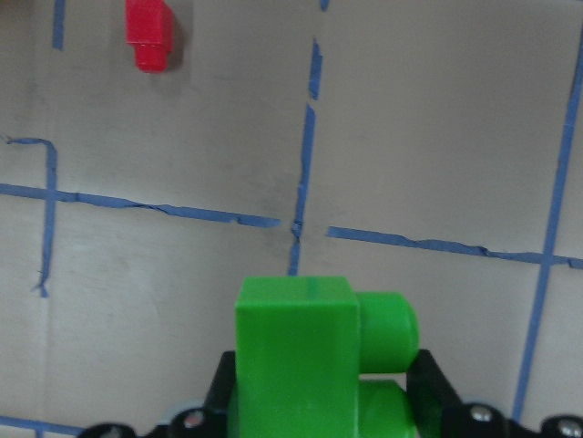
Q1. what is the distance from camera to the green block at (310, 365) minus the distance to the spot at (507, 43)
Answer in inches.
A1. -10.0 inches

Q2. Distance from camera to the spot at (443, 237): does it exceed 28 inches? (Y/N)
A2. N

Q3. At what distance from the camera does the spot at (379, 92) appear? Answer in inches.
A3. 15.4 inches

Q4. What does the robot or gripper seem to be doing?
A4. It seems to be holding a block in its jaws above the surface, perhaps to move or place it.

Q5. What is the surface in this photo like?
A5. It is a plain greyish surface marked with strips of blue tape that form a rough grid.

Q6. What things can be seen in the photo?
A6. There is a green block with rounded pegs, a smaller red block, strips of blue tape, black gripper parts, and a bit of something brownish at the top left corner.

